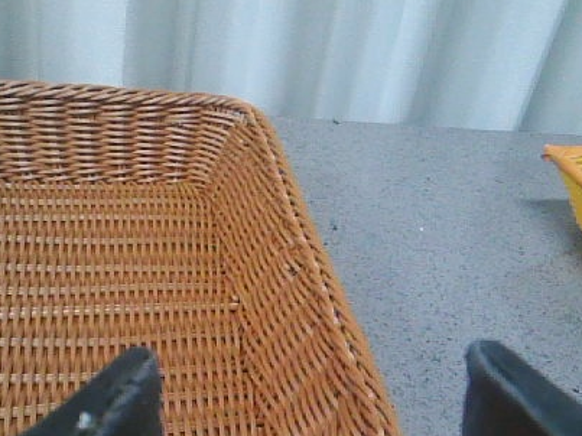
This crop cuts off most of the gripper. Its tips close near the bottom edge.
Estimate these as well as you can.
Which way is the brown basket @ (42, 228) from the fingertips, left or right, and how far (millimeters)?
157 left
gripper pushed 600 millimetres where it points... still short of the brown basket @ (42, 228)?
no
